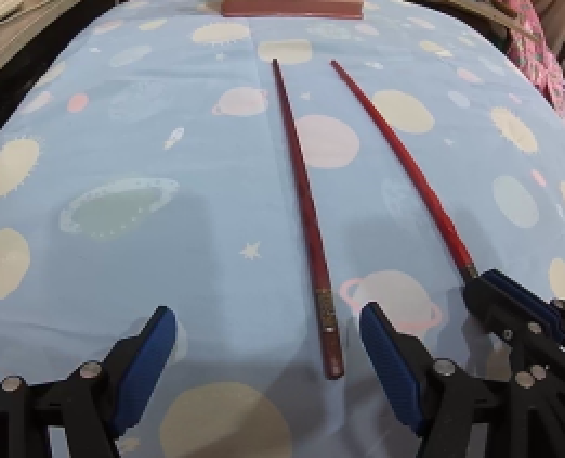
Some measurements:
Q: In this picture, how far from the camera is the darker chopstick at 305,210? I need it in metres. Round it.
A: approximately 0.16 meters
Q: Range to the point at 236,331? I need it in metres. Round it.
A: approximately 0.13 meters
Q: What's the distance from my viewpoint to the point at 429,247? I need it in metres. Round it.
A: approximately 0.15 meters
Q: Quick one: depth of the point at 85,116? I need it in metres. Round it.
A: approximately 0.19 meters
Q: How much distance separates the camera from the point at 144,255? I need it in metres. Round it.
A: approximately 0.14 meters
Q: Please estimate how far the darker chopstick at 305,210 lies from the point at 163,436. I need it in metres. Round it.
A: approximately 0.13 meters
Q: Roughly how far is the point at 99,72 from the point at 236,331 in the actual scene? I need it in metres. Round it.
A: approximately 0.27 meters
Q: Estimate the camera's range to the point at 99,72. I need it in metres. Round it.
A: approximately 0.23 meters
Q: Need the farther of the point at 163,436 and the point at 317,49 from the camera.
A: the point at 317,49
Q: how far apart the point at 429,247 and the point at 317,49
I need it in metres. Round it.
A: approximately 0.21 meters
